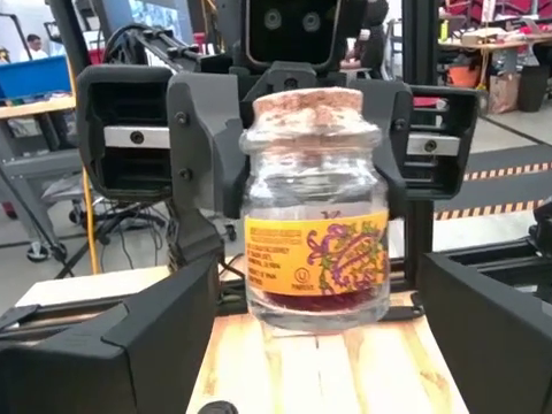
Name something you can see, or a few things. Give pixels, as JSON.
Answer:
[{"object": "cork-stoppered glass jar", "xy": [316, 230]}]

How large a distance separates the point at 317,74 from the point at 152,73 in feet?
0.261

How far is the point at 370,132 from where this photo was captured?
9.2cm

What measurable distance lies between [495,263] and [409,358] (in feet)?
0.805

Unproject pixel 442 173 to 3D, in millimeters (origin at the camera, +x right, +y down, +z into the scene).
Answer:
(89, -18, 196)

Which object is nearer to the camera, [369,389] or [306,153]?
[306,153]

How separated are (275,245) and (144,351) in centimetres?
3.8

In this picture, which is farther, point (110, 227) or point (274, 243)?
point (110, 227)

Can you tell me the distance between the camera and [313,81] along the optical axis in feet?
0.571

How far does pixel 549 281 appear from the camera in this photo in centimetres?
59.1

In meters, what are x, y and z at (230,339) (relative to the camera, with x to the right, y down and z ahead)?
(-0.070, 0.206, 0.576)

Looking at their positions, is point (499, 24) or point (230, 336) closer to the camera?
point (230, 336)

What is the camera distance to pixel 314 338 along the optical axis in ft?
1.812

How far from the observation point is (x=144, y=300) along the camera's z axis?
76mm

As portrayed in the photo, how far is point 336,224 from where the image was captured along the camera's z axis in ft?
0.283

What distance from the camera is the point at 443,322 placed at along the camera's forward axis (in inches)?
3.57

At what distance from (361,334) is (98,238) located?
2.602 metres

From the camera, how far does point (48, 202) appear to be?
249.9 cm
